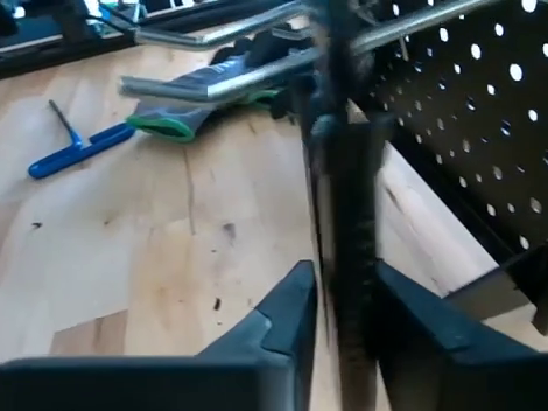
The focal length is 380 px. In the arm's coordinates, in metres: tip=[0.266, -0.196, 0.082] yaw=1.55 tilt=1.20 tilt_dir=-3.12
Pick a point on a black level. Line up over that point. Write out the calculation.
Black level: pixel (338, 234)
Where the gripper would land: (344, 275)
Offset right in the picture ~ -0.001 m
Offset up in the picture ~ -0.016 m, after correcting for the viewing angle (in raw pixels, the point is above the landing spot)
Picture right, in the arm's axes = (cos(yaw), sin(yaw)) = (cos(1.55), sin(1.55)) = (0.021, 1.000)
Picture up, in the arm's axes = (-sin(yaw), cos(yaw)) = (-1.000, 0.021)
Move = offset right * picture right + offset up * picture up = -0.001 * (0.021, 1.000) + (-0.016) * (-1.000, 0.021) = (0.016, -0.001) m
Target = tip + move = (0.266, -0.196) + (0.016, -0.001) = (0.282, -0.197) m
Length of the move = sqrt(0.016**2 + (-0.001)**2) = 0.016 m
Lined up to begin with (within 0.02 m)? 0.016 < 0.02, so yes
